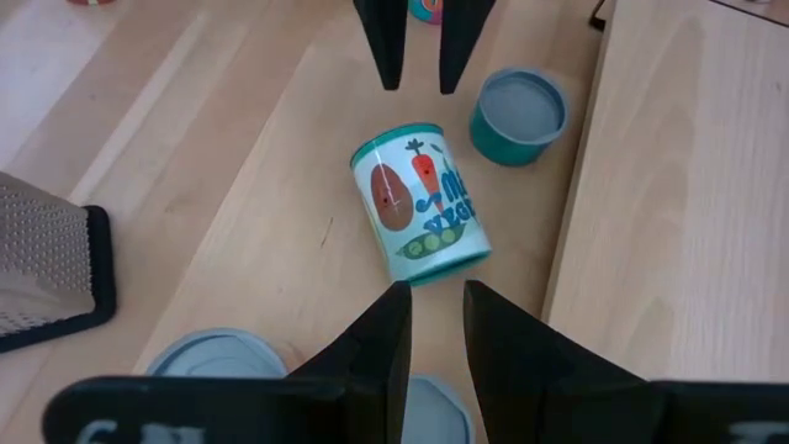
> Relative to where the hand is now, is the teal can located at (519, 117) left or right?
Right, as far as I can tell.
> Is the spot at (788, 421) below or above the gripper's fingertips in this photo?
The spot at (788, 421) appears below the gripper's fingertips in the photo.
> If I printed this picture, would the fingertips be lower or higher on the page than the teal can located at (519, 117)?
The fingertips are lower in the picture.
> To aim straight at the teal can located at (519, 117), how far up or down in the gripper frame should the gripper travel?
That's 3 centimetres up, gripper frame.
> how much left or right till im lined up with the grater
19 centimetres left to line up with the grater.
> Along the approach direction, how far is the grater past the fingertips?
10 centimetres.
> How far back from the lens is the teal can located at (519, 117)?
About 28 centimetres from the camera.
